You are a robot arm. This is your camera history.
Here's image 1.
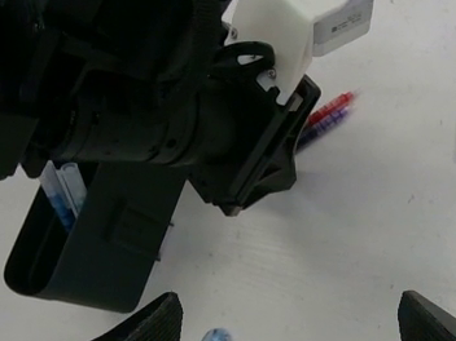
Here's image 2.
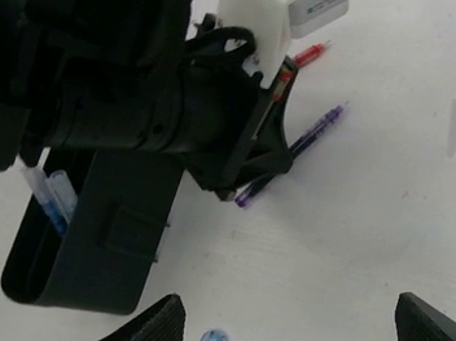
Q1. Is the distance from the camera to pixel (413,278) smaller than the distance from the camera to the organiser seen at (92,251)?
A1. yes

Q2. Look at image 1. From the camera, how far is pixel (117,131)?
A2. I'd estimate 243 mm.

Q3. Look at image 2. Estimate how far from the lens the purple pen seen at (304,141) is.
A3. Approximately 414 mm.

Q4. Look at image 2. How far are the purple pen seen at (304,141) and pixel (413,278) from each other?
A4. Approximately 142 mm.

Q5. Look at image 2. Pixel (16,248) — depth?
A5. Roughly 403 mm from the viewpoint.

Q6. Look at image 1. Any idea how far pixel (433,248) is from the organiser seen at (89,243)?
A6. The distance is about 249 mm.

